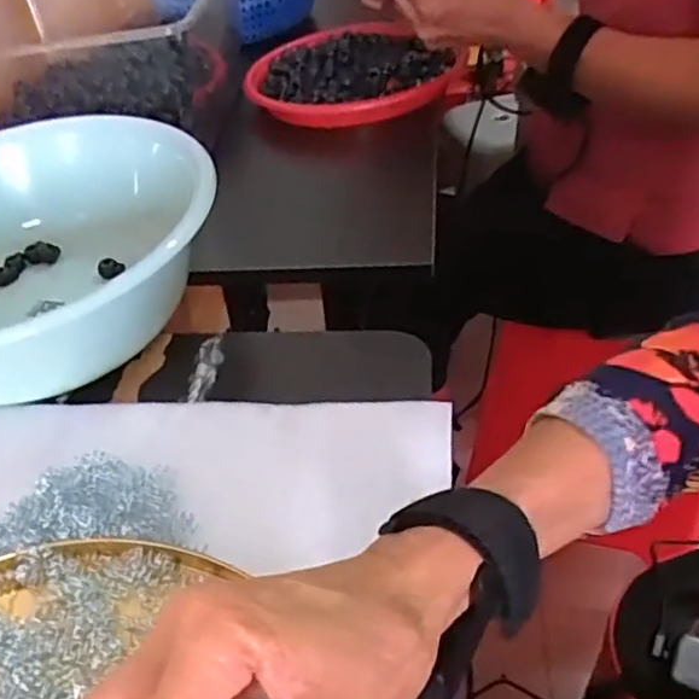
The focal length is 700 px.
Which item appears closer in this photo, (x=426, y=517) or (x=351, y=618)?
(x=351, y=618)

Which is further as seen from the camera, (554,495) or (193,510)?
(193,510)

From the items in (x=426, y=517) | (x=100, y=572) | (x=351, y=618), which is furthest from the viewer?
(x=100, y=572)

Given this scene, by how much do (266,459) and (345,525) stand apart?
5.9cm

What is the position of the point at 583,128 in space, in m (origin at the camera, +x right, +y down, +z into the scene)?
(0.204, -0.196, 0.708)

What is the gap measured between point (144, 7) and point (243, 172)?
0.320 m

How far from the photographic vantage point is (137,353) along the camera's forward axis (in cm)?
48.6

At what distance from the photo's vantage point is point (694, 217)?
721mm

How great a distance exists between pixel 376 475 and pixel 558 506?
12.5cm

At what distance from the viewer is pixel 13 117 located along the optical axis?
2.342 feet

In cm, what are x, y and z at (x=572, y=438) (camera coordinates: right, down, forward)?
(8.5, 3.7, 29.0)

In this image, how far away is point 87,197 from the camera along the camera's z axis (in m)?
0.578

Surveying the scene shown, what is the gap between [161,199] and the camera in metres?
0.545

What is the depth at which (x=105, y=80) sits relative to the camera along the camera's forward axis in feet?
2.308

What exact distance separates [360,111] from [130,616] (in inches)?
21.09

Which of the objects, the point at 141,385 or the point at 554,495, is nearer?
the point at 554,495

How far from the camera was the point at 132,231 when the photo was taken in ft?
1.832

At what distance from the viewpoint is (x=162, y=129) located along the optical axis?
550mm

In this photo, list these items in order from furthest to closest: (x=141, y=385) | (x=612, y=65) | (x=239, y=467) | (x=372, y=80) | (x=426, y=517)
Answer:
(x=372, y=80) → (x=612, y=65) → (x=141, y=385) → (x=239, y=467) → (x=426, y=517)

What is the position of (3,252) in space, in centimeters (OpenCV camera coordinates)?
(-29.8, -8.3, 56.8)

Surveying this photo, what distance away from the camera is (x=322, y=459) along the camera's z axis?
38.8 centimetres

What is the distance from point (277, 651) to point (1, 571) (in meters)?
0.213

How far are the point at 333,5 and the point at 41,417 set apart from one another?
73.6cm
